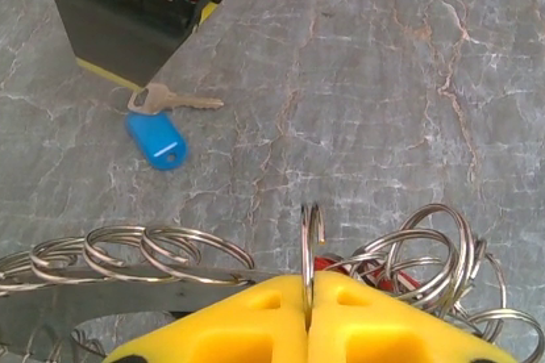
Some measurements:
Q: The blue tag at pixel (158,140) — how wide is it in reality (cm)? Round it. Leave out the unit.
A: 2
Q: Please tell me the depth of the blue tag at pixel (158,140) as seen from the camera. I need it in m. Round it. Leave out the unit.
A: 0.28
